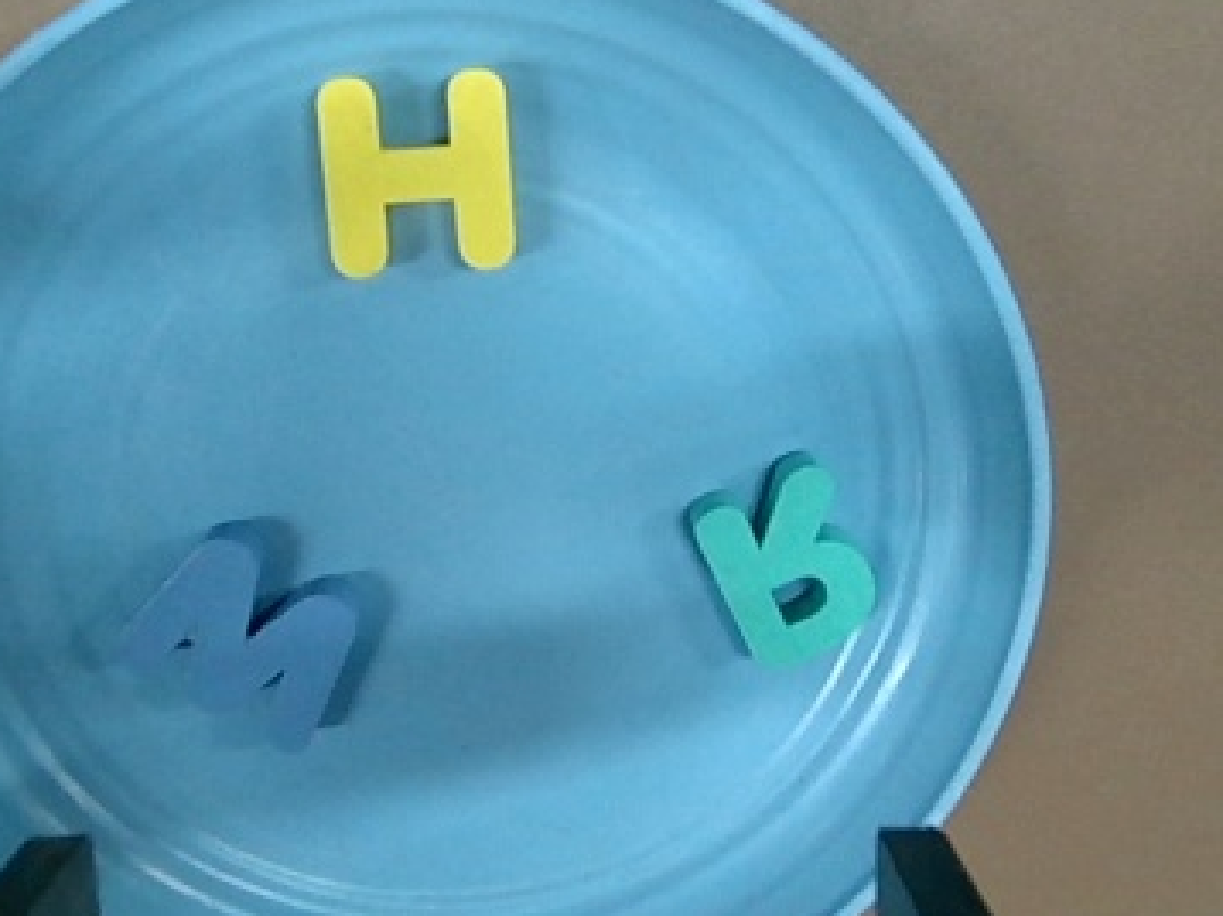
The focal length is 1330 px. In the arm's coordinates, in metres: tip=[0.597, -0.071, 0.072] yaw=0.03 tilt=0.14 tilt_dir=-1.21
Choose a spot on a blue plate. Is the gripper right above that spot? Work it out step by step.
Blue plate: at (565, 822)
Where the gripper would land: (493, 604)
Offset right in the image ~ 0.013 m
Offset up in the image ~ -0.043 m
Image right, in the arm's axes = (cos(yaw), sin(yaw)) = (cos(0.03), sin(0.03)) = (1.000, 0.030)
Image up, in the arm's axes = (-sin(yaw), cos(yaw)) = (-0.030, 1.000)
Move = offset right * image right + offset up * image up = 0.013 * (1.000, 0.030) + (-0.043) * (-0.030, 1.000) = (0.014, -0.043) m
Target = tip + move = (0.597, -0.071) + (0.014, -0.043) = (0.611, -0.114) m
Length of the move = sqrt(0.014**2 + (-0.043)**2) = 0.045 m
Lined up (within 0.02 m)? 0.045 >= 0.02, so no
